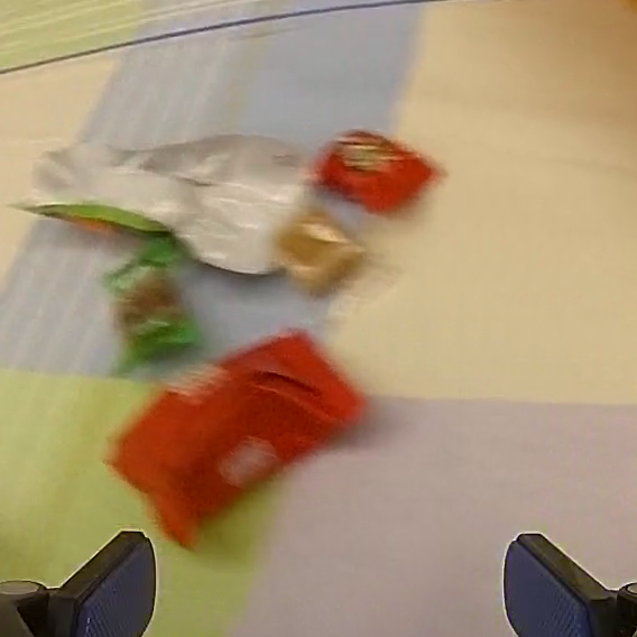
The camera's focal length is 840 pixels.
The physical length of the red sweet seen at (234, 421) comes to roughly 6.2 cm.
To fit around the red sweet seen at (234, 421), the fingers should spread 3.5 cm.
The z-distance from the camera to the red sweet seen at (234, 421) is 21.7 cm.
